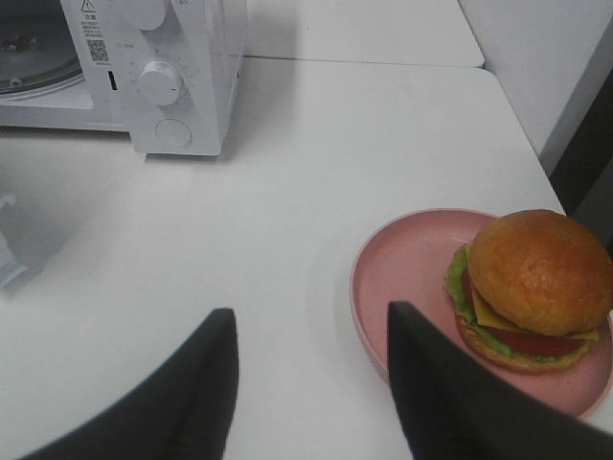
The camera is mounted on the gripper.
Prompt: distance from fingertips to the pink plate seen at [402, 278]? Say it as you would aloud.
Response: thirty-two centimetres

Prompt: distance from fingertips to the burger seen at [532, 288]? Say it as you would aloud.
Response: twenty-five centimetres

